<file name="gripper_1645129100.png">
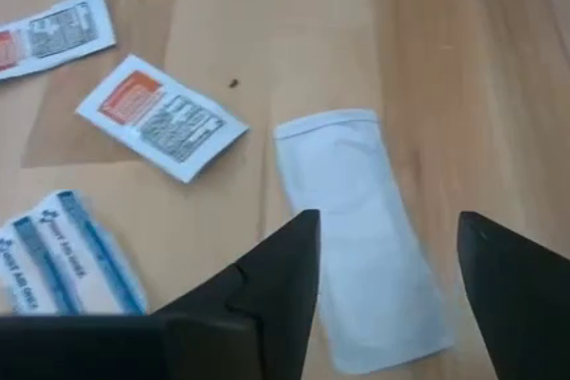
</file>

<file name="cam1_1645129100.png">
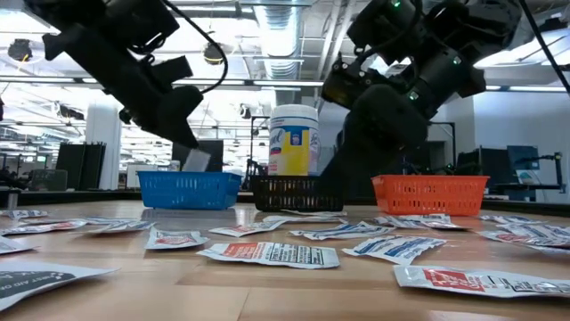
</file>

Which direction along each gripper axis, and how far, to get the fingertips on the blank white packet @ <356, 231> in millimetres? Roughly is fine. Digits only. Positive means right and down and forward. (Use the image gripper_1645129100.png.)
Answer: [-9, 16, 25]
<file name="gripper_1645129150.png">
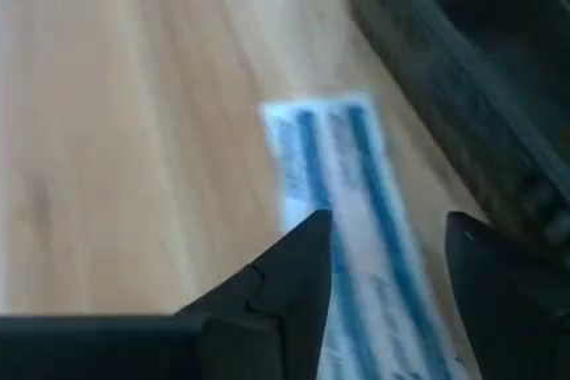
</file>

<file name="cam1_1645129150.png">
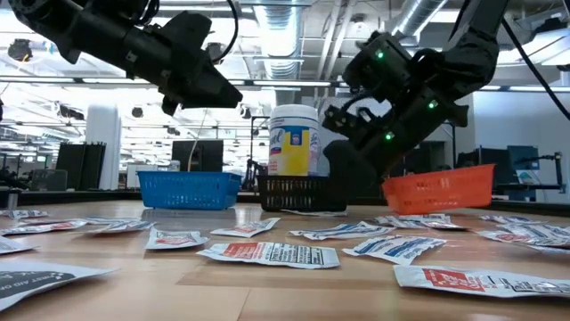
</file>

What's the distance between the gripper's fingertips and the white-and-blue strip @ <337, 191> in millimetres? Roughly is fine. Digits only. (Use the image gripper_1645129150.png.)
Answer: 21
